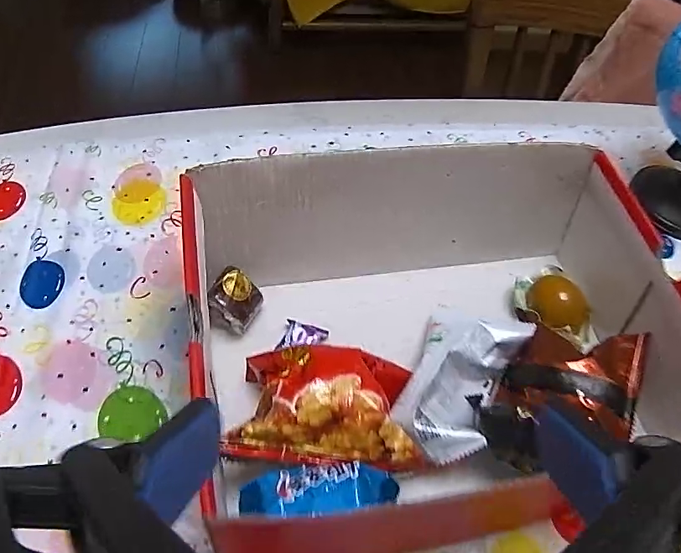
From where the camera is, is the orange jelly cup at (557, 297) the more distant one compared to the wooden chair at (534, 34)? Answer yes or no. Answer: No
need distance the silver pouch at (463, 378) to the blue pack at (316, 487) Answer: Best guess: 107 mm.
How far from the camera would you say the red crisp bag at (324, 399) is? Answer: Maybe 302 mm.
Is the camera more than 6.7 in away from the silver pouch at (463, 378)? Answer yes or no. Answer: Yes
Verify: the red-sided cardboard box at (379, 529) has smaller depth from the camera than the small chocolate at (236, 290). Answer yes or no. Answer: Yes
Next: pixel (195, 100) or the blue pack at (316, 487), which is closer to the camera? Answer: The blue pack at (316, 487) is closer.
